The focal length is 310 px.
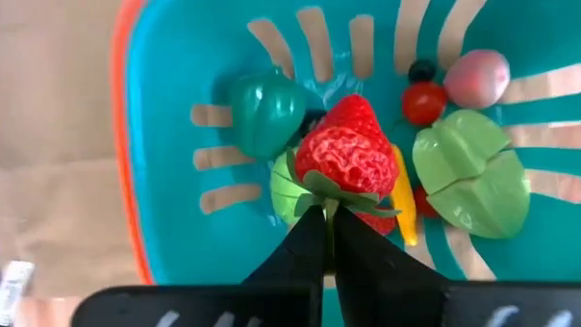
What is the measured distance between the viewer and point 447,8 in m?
0.16

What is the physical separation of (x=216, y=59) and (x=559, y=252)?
0.679 ft

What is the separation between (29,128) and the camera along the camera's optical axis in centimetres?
27.7

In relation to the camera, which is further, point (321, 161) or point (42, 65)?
point (42, 65)

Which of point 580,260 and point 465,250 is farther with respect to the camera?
point 465,250

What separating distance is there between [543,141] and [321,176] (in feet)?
0.48

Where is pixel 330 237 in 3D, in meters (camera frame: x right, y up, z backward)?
(0.012, -0.021, -0.089)

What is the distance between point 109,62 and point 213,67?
124 millimetres

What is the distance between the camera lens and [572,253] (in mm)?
146

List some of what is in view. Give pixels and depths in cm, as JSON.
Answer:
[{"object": "red strawberry", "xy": [345, 158], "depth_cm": 10.2}, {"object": "small red tomato", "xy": [424, 102], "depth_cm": 18.3}]

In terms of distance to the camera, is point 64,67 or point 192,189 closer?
point 192,189

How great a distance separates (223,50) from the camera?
0.18 meters

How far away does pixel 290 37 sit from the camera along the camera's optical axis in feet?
0.60

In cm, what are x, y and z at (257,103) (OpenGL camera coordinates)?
(-1.9, 3.5, -18.5)

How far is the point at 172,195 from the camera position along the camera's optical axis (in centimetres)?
16.6

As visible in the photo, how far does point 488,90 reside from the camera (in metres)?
0.17

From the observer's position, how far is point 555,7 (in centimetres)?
13.7

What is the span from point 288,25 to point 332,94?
5.8 cm
